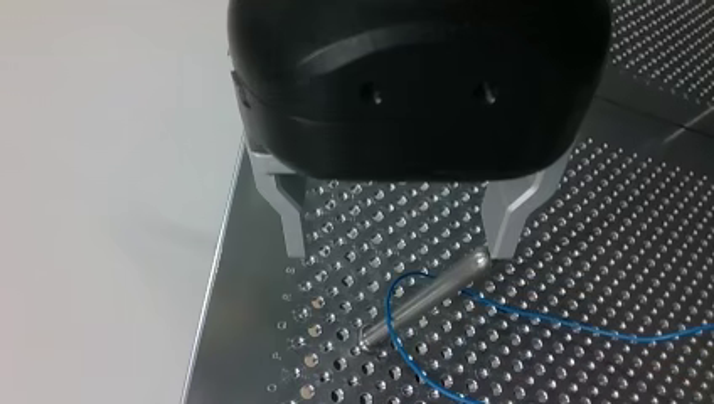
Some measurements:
Operator: So how far away from us is the point at [672, 116] in this picture (inches)? Tell me briefly.
Robot: 24.2 inches, roughly.
Operator: How far is the point at [381, 327] from where the picture was taken (inches)? Tell me briefly.
Robot: Somewhere near 13.0 inches.
Operator: How distant is the point at [181, 155] from the plain post near [425, 295] (inches)? Tell me briefly.
Robot: Straight line: 8.5 inches.
Operator: distance from camera to the plain post near [425, 295] (inches)? Answer in a sentence.
Robot: The depth is 10.7 inches.
